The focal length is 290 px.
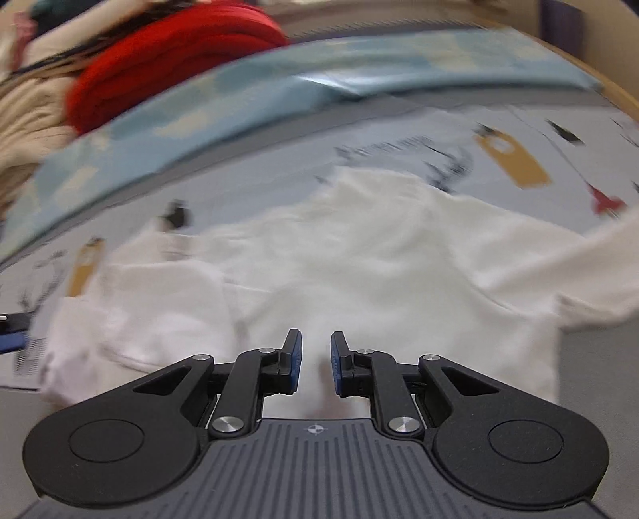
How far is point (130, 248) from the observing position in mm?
308

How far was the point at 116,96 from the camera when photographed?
0.51 meters

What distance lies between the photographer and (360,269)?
0.26 meters

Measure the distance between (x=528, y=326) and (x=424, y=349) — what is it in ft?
0.28

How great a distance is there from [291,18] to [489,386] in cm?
122.6

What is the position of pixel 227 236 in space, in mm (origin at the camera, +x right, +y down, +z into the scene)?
(-98, -36, 326)

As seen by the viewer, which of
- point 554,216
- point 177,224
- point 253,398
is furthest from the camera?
point 177,224

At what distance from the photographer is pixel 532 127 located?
34.1 centimetres

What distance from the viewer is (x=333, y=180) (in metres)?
0.34

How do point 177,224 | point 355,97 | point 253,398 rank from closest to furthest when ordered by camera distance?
point 253,398 → point 177,224 → point 355,97

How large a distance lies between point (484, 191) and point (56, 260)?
0.68 meters

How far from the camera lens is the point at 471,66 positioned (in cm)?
47.5

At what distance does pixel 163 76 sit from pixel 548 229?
747 millimetres

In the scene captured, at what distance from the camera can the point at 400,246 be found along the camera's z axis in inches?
10.54

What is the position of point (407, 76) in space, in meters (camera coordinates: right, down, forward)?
(0.169, -0.355, 0.456)

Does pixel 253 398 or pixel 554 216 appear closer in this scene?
pixel 253 398

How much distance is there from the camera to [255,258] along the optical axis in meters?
0.30

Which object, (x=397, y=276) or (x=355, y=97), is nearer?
(x=397, y=276)

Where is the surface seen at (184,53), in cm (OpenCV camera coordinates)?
(-28.1, -46.3, 47.8)

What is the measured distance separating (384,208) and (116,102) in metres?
0.68

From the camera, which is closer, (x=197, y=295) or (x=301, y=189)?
(x=197, y=295)

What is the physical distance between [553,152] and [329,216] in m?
0.34

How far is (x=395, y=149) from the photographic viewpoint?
0.35m
